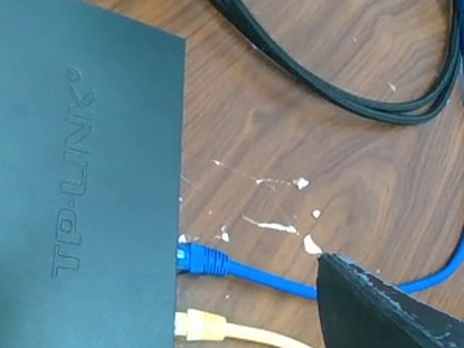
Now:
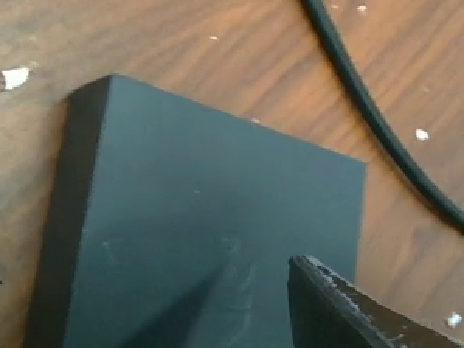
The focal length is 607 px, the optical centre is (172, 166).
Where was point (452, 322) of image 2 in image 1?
[300, 185]
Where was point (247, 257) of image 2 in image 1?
[89, 86]
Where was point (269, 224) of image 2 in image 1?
[105, 68]
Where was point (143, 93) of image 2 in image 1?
out of view
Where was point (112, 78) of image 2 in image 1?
out of view
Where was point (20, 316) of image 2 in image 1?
out of view
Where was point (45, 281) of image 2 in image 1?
out of view
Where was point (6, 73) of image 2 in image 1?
out of view
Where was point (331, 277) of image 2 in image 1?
on the gripper
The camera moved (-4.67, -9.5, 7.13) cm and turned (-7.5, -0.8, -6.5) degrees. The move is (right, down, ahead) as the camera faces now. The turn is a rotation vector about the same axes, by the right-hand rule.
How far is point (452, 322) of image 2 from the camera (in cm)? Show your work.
Same point in image 1: (300, 185)
Lens distortion: small
Without the rotation = (300, 185) rotated by (7.5, 0.8, 6.5) degrees = (311, 120)
Disparity in y = 120 - 322 = -202 px
Pixels from centre = 120 - 166 = -46 px
Depth = (focal length * move down - pixels from centre * move ahead) / disparity = (607 * (-9.5) - (-46) * 7.13) / (-202) = (-5766.5 - (-327.98)) / (-202) = -5438.52 / (-202) = 26.9 cm
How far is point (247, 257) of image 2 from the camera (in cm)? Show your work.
Same point in image 1: (89, 86)
Lens distortion: small
Without the rotation = (89, 86) rotated by (7.5, 0.8, 6.5) degrees = (110, -5)
Disparity in y = -5 - 257 = -262 px
Pixels from centre = -5 - 166 = -171 px
Depth = (focal length * move down - pixels from centre * move ahead) / disparity = (607 * (-9.5) - (-171) * 7.13) / (-262) = (-5766.5 - (-1219.23)) / (-262) = -4547.27 / (-262) = 17.4 cm
